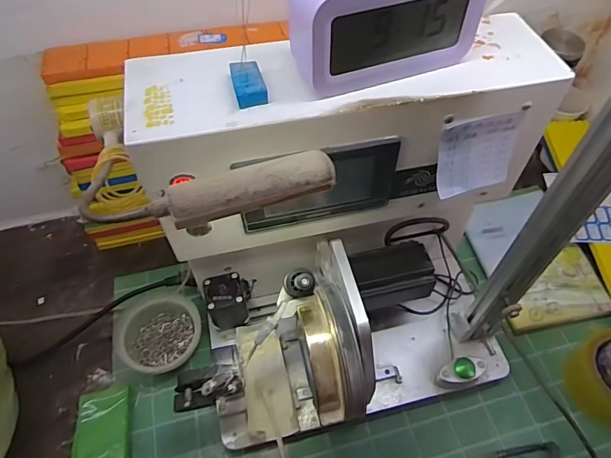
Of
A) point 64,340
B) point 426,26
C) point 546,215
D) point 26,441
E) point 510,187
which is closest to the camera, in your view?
point 426,26

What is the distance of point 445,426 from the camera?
20.39 inches

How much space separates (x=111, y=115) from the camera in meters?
0.33

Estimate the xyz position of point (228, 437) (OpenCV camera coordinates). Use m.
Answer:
(-0.084, 0.227, 0.492)

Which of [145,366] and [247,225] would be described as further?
[145,366]

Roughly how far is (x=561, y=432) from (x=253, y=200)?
0.48 metres

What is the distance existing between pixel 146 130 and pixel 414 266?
1.053ft

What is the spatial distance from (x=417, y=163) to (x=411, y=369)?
27.6 cm

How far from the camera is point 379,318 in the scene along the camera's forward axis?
0.55 metres

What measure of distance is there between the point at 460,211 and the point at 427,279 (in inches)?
4.56

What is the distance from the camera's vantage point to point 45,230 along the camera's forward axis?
26.59 inches

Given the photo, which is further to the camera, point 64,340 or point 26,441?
point 64,340

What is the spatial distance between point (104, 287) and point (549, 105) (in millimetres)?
585

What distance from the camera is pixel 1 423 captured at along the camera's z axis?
49.4cm

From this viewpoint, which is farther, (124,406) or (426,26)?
(124,406)

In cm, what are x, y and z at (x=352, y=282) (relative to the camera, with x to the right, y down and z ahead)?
(4.2, 4.7, 39.1)

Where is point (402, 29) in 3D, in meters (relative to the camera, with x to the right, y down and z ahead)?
(0.069, -0.142, 0.310)

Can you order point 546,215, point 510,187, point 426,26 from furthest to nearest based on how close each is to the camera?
point 510,187, point 546,215, point 426,26

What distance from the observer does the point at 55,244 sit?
665 millimetres

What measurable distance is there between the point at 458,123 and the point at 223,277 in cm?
30.0

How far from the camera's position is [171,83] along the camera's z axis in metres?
0.33

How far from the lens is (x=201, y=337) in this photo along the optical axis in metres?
0.55

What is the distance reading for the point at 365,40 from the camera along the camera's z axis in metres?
0.31
